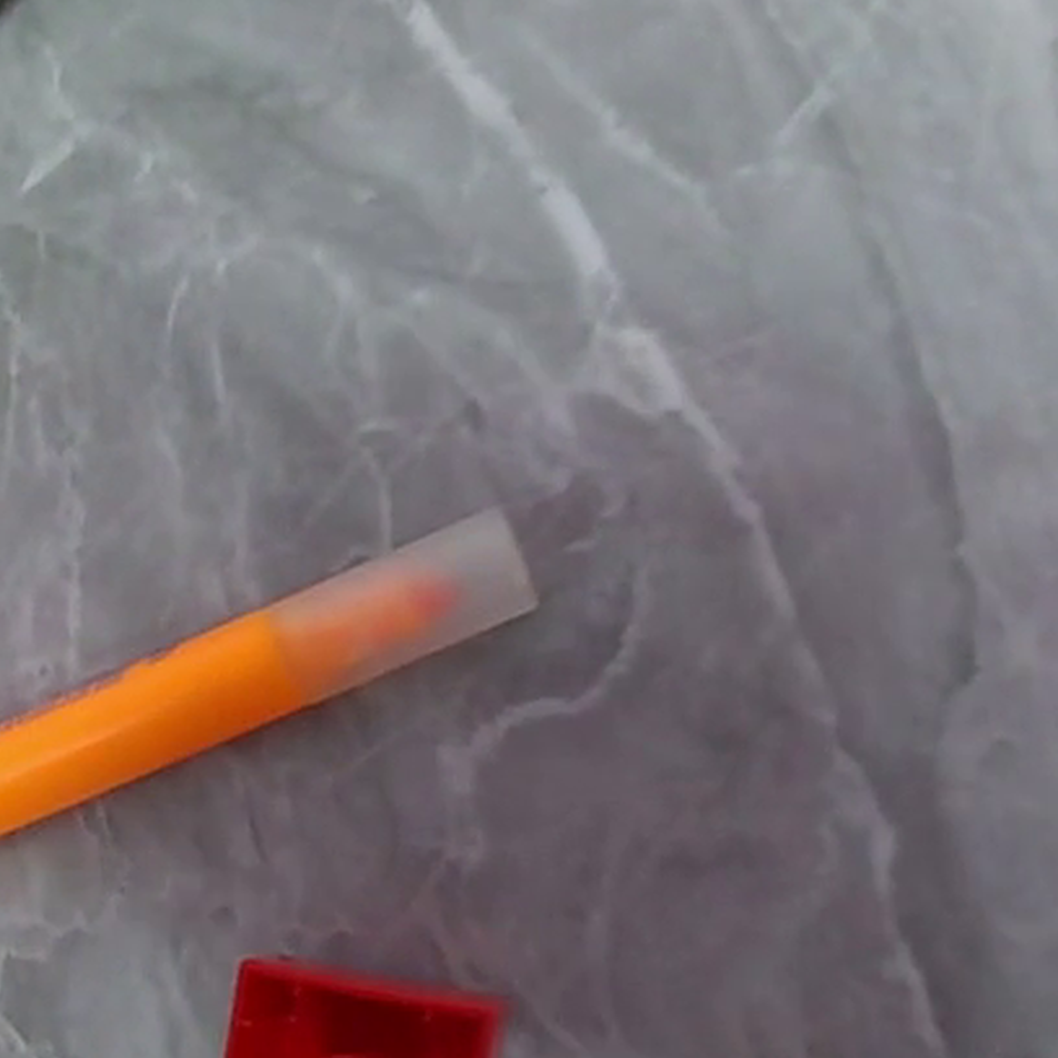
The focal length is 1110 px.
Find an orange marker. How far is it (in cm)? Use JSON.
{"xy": [447, 587], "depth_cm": 15.0}
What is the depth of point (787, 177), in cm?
16.9
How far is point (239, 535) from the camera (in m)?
0.17
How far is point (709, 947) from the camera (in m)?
0.14
